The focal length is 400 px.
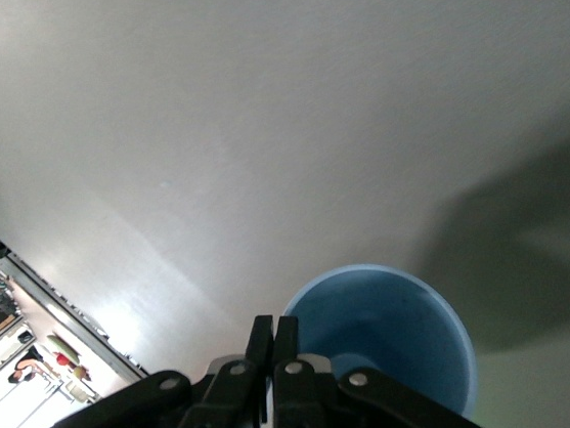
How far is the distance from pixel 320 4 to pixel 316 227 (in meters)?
0.14

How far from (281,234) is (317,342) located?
0.11 m

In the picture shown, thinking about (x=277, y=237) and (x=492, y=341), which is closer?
(x=492, y=341)

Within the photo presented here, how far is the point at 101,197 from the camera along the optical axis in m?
0.46

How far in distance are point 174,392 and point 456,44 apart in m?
0.15

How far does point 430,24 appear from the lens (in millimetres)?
145

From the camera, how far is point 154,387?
111 millimetres

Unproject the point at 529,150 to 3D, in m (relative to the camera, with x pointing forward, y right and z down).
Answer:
(0.153, 0.098, -0.025)

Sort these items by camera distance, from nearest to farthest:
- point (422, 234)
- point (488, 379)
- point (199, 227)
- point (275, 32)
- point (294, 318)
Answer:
point (294, 318)
point (275, 32)
point (422, 234)
point (488, 379)
point (199, 227)

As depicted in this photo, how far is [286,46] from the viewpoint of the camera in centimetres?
18.9

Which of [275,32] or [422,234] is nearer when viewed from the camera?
[275,32]

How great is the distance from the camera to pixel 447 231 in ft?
0.66

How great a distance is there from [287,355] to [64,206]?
53.2 cm

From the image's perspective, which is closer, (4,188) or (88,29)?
(88,29)

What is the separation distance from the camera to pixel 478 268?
205 mm

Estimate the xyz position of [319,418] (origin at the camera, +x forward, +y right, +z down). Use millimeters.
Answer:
(91, 8, 47)

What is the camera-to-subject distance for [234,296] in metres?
0.41

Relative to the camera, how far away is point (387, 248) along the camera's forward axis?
0.24 metres

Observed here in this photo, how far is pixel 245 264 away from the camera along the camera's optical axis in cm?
35.7

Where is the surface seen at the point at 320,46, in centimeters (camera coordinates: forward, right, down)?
(17.9, 1.6, -7.6)

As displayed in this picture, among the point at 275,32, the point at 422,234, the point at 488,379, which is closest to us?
the point at 275,32

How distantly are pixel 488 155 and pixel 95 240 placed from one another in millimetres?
551

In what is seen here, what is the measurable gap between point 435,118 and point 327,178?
76 mm
